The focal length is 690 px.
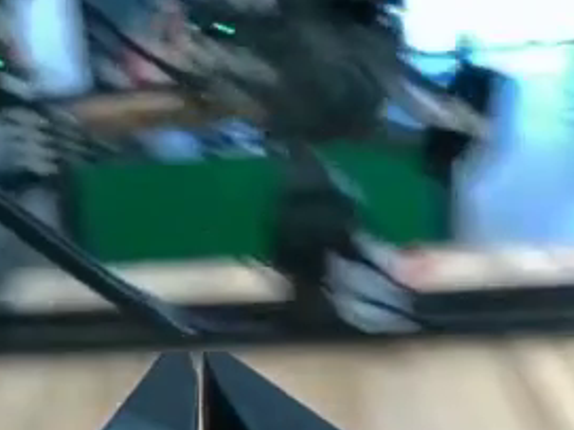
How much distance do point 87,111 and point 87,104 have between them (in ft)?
0.091

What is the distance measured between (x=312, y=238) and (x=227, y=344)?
0.141m

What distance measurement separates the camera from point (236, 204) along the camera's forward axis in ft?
5.480

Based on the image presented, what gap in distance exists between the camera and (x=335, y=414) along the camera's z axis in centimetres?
58.5

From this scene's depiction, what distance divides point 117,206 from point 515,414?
1302mm

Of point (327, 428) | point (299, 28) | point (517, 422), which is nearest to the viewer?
point (327, 428)

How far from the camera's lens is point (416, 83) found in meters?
0.413

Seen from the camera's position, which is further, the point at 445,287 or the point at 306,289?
the point at 445,287

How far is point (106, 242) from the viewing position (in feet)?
5.771

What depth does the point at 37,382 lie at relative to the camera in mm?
645

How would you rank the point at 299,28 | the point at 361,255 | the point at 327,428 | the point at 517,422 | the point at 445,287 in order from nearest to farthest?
the point at 327,428
the point at 299,28
the point at 517,422
the point at 361,255
the point at 445,287

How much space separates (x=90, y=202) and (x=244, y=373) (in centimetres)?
170.5

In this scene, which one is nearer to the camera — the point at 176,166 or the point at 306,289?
the point at 306,289

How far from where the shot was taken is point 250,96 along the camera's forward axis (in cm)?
40.0

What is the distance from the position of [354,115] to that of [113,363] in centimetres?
41.4

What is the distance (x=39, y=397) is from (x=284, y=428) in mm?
613

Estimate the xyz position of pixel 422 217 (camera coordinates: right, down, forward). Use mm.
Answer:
(301, 8, 1689)

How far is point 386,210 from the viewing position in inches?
66.36

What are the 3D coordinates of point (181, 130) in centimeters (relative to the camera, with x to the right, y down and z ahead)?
(-27.0, -21.3, 174.6)

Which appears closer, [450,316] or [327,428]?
[327,428]

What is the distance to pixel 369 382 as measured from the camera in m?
0.625

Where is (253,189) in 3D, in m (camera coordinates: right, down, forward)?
(-0.085, -0.059, 1.653)

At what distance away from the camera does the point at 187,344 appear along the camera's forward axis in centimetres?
67.0
